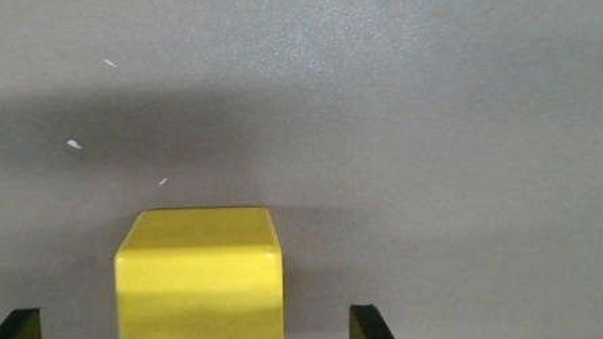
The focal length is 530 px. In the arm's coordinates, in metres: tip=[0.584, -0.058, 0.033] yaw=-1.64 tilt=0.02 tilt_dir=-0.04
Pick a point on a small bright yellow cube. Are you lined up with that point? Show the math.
Small bright yellow cube: pixel (198, 272)
Going straight down, the gripper lands at: (196, 316)
Offset right in the image ≈ 0.002 m
Offset up in the image ≈ 0.018 m
Image right, in the arm's axes = (cos(yaw), sin(yaw)) = (cos(-1.64), sin(-1.64)) = (-0.069, -0.998)
Image up, in the arm's axes = (-sin(yaw), cos(yaw)) = (0.998, -0.069)
Move = offset right × image right + offset up × image up = 0.002 × (-0.069, -0.998) + 0.018 × (0.998, -0.069) = (0.018, -0.003) m
New position = tip + move = (0.584, -0.058) + (0.018, -0.003) = (0.602, -0.061) m
Length of the move = √(0.018² + (-0.003)²) = 0.018 m
Lined up (within 0.02 m)? 0.018 < 0.02, so yes
